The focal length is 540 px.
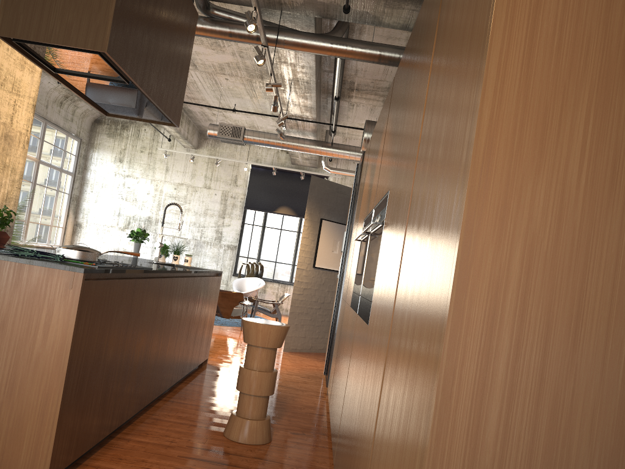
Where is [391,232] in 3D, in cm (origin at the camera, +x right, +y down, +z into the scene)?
(40, -10, 272)

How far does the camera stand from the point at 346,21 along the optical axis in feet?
22.6

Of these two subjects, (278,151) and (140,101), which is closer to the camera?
(140,101)

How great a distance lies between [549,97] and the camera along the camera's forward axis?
4.43 feet

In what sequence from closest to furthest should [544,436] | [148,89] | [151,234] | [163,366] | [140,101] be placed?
[544,436]
[148,89]
[140,101]
[163,366]
[151,234]

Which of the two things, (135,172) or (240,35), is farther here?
(135,172)

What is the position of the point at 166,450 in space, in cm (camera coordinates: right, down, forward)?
(-106, 144, 392)

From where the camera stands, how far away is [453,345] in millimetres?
1330

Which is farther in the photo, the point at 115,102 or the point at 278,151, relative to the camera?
the point at 278,151

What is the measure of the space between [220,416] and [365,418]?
273 centimetres

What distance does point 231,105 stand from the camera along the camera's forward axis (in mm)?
13621

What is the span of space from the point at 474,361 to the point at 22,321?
262cm

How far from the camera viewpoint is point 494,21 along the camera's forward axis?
4.46 feet

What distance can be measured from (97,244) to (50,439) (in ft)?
49.0

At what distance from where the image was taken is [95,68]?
352 centimetres

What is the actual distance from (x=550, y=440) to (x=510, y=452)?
10 cm

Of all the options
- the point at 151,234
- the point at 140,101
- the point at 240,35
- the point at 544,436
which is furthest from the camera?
the point at 151,234

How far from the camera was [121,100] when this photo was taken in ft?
13.8

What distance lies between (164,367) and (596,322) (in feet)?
14.4

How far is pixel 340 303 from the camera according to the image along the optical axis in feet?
21.8

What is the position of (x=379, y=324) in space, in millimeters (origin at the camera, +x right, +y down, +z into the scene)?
(325, 349, 2605)

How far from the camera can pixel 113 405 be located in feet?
12.6

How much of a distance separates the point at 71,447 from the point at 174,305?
78.0 inches
